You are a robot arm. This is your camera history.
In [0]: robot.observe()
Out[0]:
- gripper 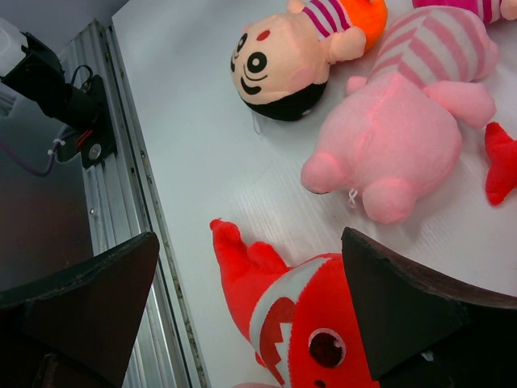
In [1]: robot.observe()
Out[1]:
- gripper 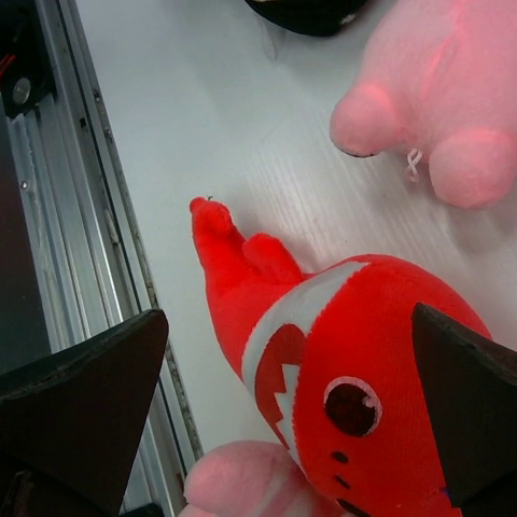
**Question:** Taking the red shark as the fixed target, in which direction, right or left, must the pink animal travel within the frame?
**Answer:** left

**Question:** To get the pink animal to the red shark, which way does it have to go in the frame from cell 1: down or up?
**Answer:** down

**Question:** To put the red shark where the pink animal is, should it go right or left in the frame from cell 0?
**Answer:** left

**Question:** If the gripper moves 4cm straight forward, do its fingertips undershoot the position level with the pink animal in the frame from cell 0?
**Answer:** yes

